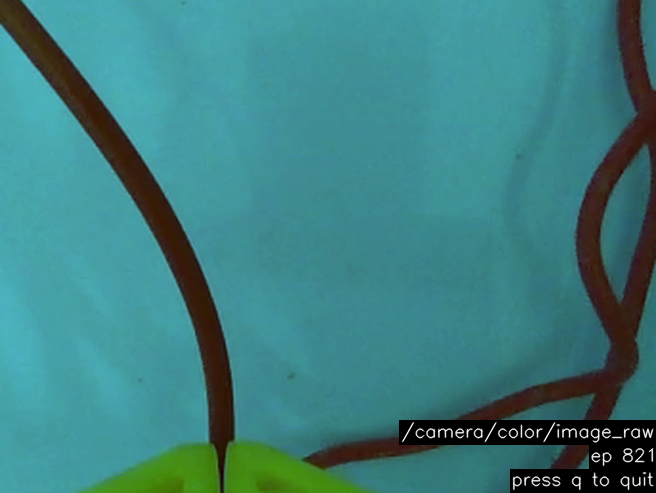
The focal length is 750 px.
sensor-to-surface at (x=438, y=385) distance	12 centimeters
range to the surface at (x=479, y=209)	12 centimeters
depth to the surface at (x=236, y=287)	12 centimeters
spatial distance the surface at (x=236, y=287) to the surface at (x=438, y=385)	4 centimeters
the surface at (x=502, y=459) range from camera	13 centimeters
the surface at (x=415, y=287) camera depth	12 centimeters
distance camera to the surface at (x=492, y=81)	11 centimeters
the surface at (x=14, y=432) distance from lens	13 centimeters
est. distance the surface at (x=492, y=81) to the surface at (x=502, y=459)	6 centimeters
